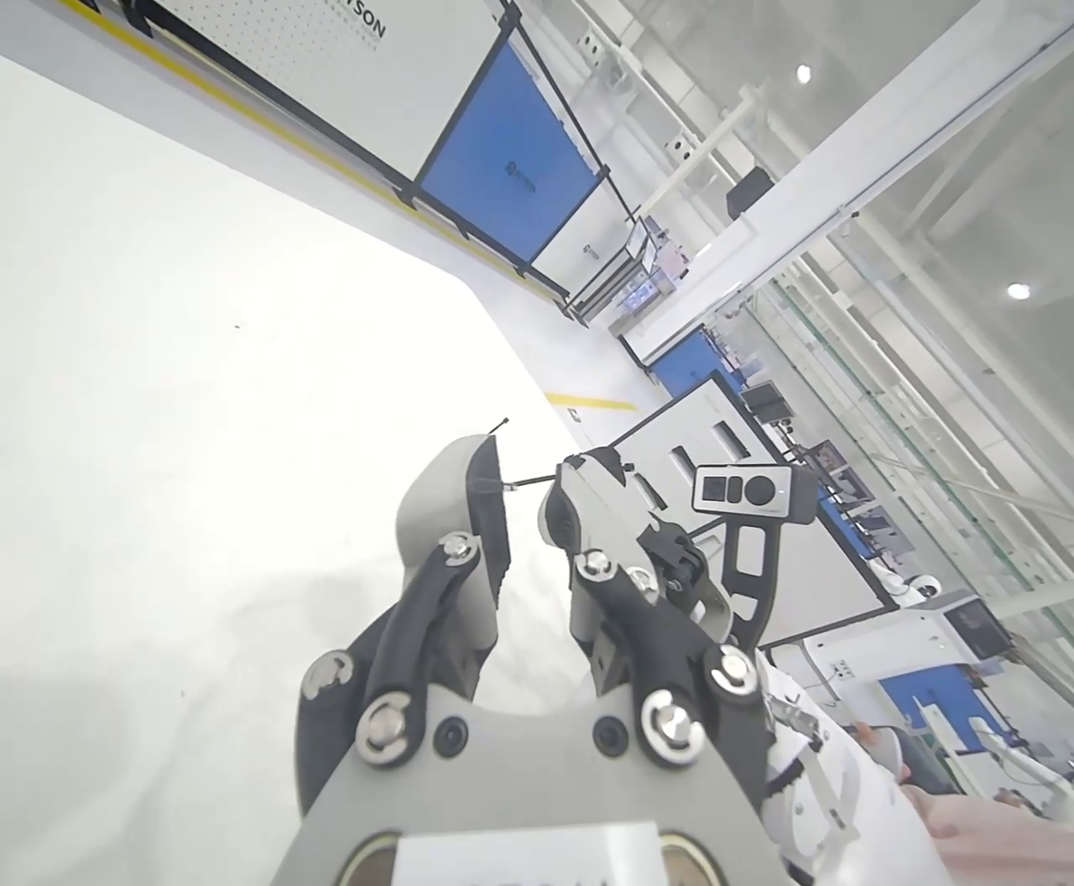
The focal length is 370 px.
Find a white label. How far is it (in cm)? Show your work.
Position in the image: (594, 853)
Edge pixels: (397, 854), (660, 854)
Apparent size = 660 − 397 = 263 px
Physical size ≈ 3.3 cm
Distance = focal length × physical size / apparent size = 370 × 3.3 / 263 = 4.6 cm
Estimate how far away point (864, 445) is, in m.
3.401
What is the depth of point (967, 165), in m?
2.507
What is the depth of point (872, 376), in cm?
334.0
